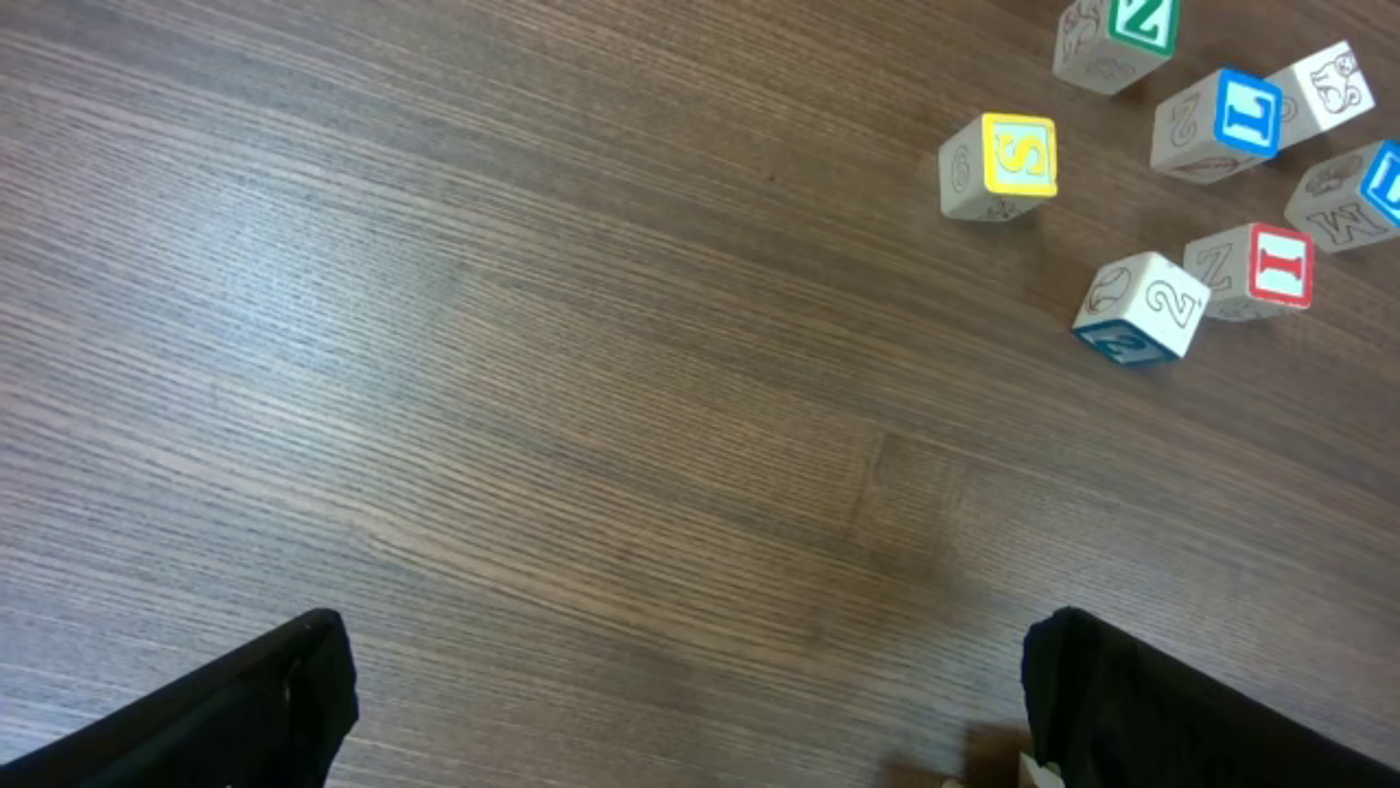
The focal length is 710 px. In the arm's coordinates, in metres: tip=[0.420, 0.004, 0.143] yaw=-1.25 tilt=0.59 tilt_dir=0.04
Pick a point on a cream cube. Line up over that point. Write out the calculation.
Cream cube: at (1145, 303)
Where the gripper would land: (617, 539)
Offset right in the picture ≈ 0.189 m
Offset up in the picture ≈ 0.088 m
Picture right, in the arm's axes = (cos(yaw), sin(yaw)) = (cos(-1.25), sin(-1.25)) = (0.315, -0.949)
Picture up, in the arm's axes = (-sin(yaw), cos(yaw)) = (0.949, 0.315)
Move = offset right × picture right + offset up × picture up = 0.189 × (0.315, -0.949) + 0.088 × (0.949, 0.315) = (0.143, -0.152) m
Target = tip + move = (0.420, 0.004) + (0.143, -0.152) = (0.563, -0.148) m
Length of the move = √(0.143² + (-0.152)²) = 0.209 m
Lined up already (within 0.02 m)? 0.209 ≥ 0.02, so no
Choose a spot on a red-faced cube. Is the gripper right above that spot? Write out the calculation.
Red-faced cube: at (1256, 261)
Where the gripper would land: (617, 539)
Offset right in the picture ≈ 0.240 m
Offset up in the picture ≈ 0.107 m
Picture right, in the arm's axes = (cos(yaw), sin(yaw)) = (cos(-1.25), sin(-1.25)) = (0.315, -0.949)
Picture up, in the arm's axes = (-sin(yaw), cos(yaw)) = (0.949, 0.315)
Move = offset right × picture right + offset up × picture up = 0.240 × (0.315, -0.949) + 0.107 × (0.949, 0.315) = (0.177, -0.194) m
Target = tip + move = (0.420, 0.004) + (0.177, -0.194) = (0.597, -0.190) m
Length of the move = √(0.177² + (-0.194)²) = 0.263 m
Lined up (within 0.02 m)? 0.263 ≥ 0.02, so no
